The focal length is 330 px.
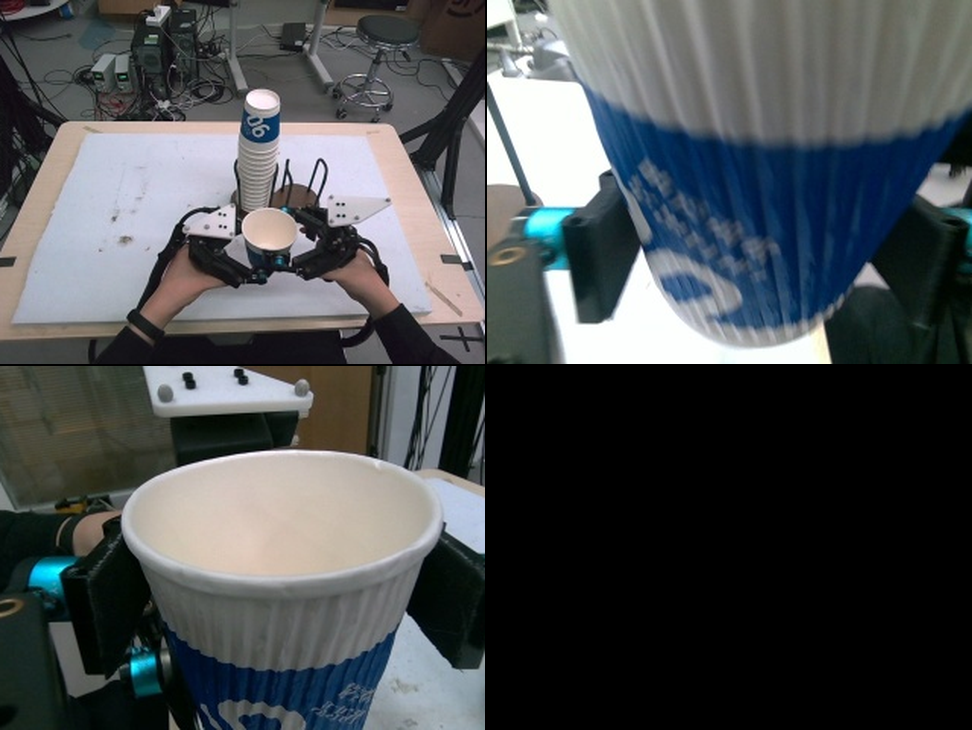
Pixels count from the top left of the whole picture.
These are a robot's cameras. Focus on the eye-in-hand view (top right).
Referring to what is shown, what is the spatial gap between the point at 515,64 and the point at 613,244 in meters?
2.332

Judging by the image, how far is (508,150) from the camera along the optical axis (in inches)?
9.48

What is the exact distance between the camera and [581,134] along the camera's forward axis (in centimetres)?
39.1

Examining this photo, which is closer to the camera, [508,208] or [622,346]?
[622,346]

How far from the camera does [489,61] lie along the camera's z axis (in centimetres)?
203.5

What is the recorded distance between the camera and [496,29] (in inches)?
90.55

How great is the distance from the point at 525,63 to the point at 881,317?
7.725 ft

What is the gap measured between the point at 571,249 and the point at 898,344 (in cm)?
36.4

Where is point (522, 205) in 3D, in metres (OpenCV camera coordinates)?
(-0.177, 0.020, 0.274)

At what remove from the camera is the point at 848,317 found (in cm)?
35.2

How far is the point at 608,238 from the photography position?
0.252 ft

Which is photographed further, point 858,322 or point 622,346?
point 858,322

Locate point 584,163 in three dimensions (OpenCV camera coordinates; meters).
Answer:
(-0.155, -0.020, 0.346)

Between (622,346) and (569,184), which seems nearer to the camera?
(622,346)

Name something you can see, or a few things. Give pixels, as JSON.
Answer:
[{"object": "paper cup", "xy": [777, 188]}]

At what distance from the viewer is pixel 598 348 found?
20.0cm

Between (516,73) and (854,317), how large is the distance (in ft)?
6.898

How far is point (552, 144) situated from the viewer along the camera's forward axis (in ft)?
1.213
